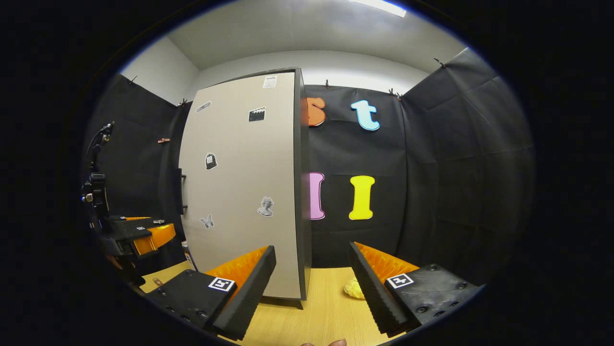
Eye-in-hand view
Between the spot at x=377, y=208 and the spot at x=412, y=82, which is at greater depth?
the spot at x=412, y=82
Tell me the distance between the plain pale wall near x=364, y=69 and the spot at x=411, y=140. Give it in meters.
around 0.687 metres
How far away from the viewer does the plain pale wall near x=364, y=69 sit? Give it in meters.
around 0.794 metres
How far away from the viewer does the spot at x=333, y=199 sit? Give it in meters.
around 0.668 metres
Is it the case that the spot at x=411, y=140 is closer to the camera than the spot at x=270, y=72? Answer yes or no.
no
What's the distance to the spot at x=321, y=128 from the camera position? Give it in meters.
around 0.691 metres
distance camera the spot at x=357, y=142
Give it in meters.
around 0.681 metres
